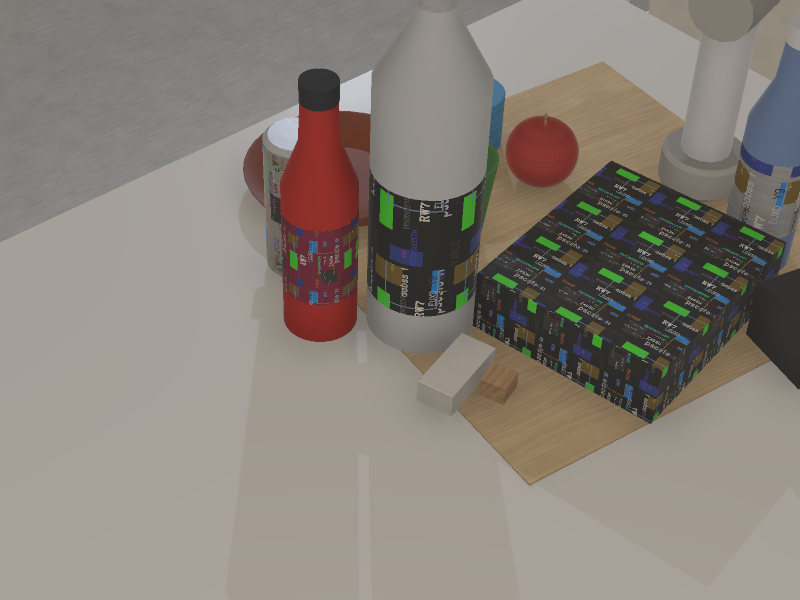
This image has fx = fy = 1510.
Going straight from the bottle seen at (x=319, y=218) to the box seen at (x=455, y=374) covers 15.9 cm.
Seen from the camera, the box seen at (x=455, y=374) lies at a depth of 115.6 cm.
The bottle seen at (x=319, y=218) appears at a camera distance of 112.7 cm.
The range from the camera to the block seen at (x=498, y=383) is 115.8 cm.
